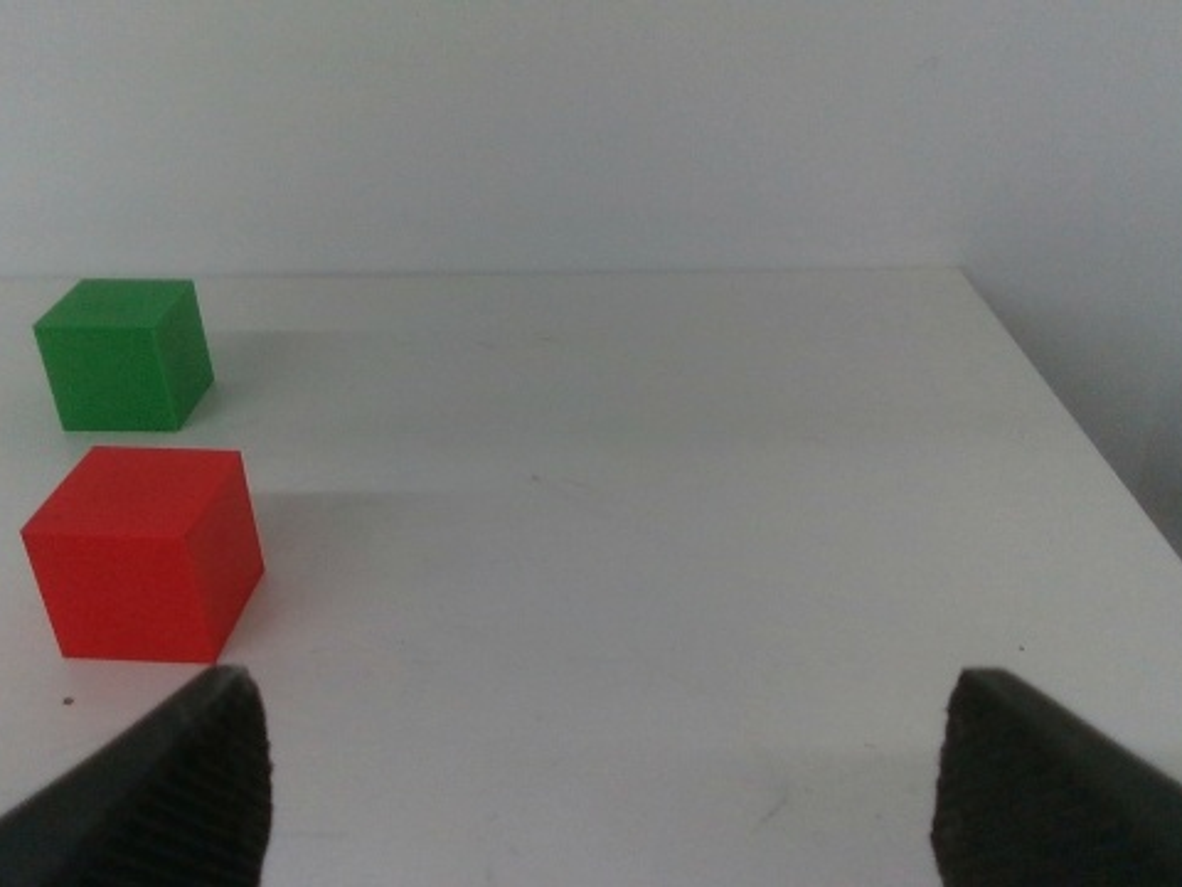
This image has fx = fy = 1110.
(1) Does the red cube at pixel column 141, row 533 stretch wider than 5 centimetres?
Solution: Yes.
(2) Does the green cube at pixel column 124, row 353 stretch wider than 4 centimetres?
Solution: Yes.
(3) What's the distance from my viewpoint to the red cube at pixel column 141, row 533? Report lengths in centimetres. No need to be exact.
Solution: Approx. 34 centimetres.
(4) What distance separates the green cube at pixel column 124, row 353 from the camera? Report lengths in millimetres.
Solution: Approx. 476 millimetres.
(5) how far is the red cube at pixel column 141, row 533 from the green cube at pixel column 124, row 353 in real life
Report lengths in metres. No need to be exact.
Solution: Approx. 0.16 metres.
